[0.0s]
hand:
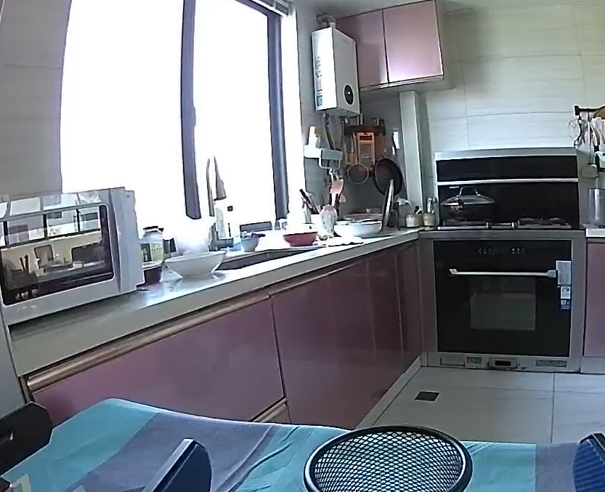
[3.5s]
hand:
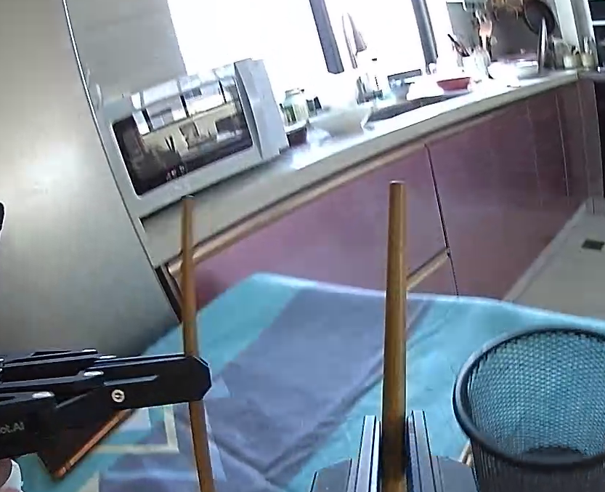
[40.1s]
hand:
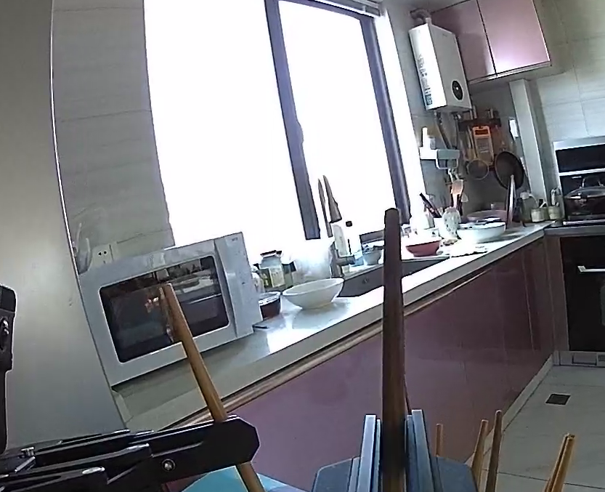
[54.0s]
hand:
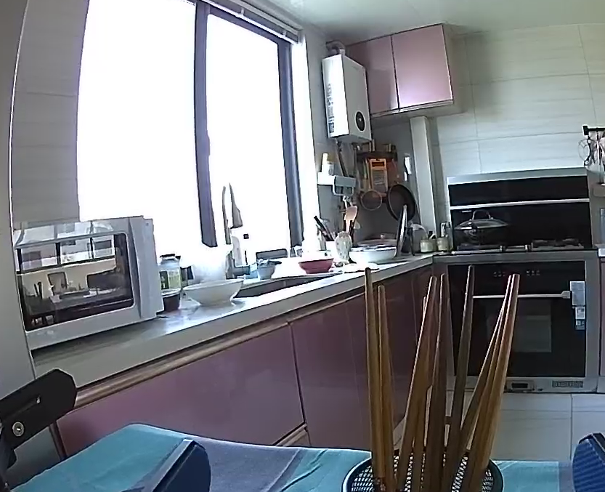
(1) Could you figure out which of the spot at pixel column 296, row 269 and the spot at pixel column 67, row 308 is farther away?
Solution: the spot at pixel column 296, row 269
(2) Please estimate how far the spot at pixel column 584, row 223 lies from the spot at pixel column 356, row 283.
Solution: 1.60 m
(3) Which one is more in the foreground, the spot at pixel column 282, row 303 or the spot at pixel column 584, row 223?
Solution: the spot at pixel column 282, row 303
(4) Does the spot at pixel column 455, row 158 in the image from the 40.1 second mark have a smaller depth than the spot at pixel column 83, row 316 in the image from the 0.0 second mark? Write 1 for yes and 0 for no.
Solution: 0
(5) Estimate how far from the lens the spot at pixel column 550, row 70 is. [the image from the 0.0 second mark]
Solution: 2.33 m
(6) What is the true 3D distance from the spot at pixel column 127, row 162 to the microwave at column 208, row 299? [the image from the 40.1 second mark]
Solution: 0.59 m
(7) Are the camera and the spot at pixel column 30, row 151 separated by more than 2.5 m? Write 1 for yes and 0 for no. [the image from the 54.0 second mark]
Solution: 0
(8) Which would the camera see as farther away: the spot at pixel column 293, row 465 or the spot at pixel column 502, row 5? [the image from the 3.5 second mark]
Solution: the spot at pixel column 502, row 5
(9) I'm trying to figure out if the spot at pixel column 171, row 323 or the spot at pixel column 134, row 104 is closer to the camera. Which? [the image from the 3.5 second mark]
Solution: the spot at pixel column 171, row 323
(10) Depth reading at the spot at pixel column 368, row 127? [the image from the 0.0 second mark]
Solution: 2.87 m
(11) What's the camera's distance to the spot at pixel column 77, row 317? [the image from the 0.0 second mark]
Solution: 0.82 m
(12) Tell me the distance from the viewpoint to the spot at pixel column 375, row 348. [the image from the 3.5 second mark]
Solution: 0.37 m
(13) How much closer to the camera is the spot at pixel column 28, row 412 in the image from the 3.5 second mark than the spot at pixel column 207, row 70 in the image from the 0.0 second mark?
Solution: 1.89 m
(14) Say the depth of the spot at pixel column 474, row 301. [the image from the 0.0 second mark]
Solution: 2.24 m
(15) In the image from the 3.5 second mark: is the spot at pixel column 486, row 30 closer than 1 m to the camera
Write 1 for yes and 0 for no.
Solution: 0
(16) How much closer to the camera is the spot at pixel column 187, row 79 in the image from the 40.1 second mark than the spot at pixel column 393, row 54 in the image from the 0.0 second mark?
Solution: 1.01 m
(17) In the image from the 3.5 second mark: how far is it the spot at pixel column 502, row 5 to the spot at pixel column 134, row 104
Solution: 2.25 m
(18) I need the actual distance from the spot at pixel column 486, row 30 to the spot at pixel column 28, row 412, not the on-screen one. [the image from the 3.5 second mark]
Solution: 2.44 m
